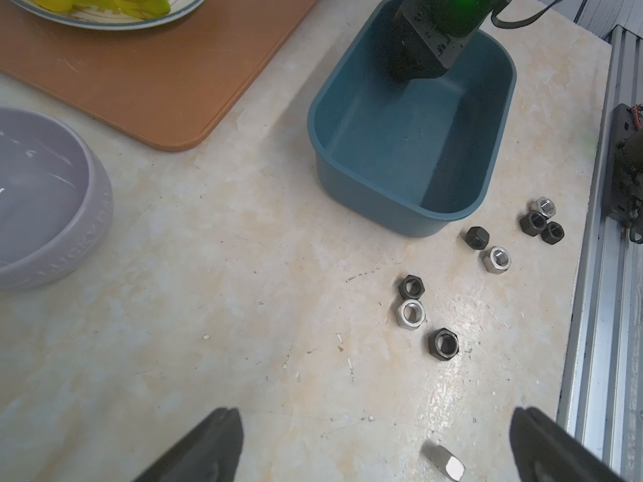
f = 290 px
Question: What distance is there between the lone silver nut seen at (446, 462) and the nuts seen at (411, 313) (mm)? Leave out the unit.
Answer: 109

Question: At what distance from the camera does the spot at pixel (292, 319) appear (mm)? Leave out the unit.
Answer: 246

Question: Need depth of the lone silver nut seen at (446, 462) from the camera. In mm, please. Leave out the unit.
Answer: 209

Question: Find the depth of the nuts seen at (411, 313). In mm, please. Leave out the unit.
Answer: 253

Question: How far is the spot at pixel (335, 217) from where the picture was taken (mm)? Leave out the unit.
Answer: 283

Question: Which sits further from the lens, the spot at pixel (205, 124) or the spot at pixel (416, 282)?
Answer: spot at pixel (205, 124)

